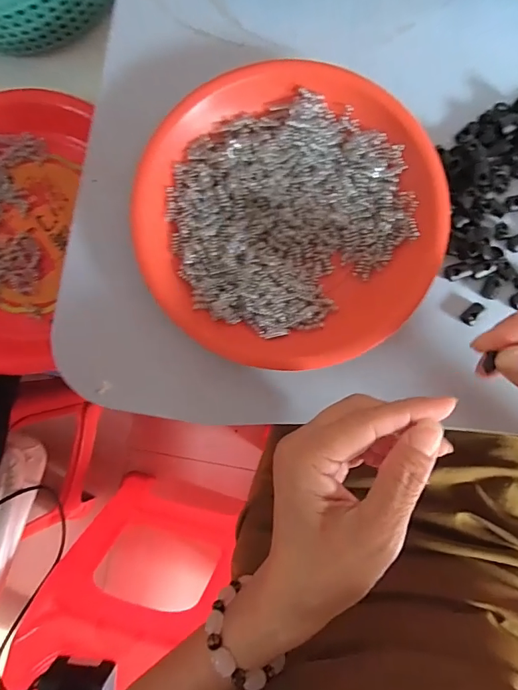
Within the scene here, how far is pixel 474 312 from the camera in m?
0.29

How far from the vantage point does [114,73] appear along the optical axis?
298mm

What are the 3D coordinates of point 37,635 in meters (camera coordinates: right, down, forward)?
(-0.270, 0.355, 0.534)

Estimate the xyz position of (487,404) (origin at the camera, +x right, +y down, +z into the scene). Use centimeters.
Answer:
(15.2, 4.0, 29.1)

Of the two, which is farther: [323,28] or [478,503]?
[478,503]

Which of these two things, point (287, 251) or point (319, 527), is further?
point (287, 251)

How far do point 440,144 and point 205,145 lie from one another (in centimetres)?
16.1

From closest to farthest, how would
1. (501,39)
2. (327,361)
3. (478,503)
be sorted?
1. (327,361)
2. (501,39)
3. (478,503)

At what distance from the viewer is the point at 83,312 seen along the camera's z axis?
0.30 metres

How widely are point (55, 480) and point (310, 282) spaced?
0.72m

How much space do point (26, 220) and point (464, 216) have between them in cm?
34.7

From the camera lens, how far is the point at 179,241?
288 millimetres

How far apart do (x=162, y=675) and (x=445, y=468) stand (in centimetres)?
29.2

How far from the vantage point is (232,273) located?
0.929 feet

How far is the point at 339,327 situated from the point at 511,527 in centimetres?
26.9

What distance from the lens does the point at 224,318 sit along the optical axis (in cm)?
28.2

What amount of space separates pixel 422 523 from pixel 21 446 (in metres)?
0.51

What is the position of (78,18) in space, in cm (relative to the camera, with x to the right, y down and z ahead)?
(-14.6, -26.5, 35.5)

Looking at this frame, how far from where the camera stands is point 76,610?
1.768 feet

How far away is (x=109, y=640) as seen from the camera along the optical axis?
523mm

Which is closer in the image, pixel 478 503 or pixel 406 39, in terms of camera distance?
pixel 406 39

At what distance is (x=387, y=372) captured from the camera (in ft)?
0.99

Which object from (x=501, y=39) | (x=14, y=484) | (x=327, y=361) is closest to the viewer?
(x=327, y=361)
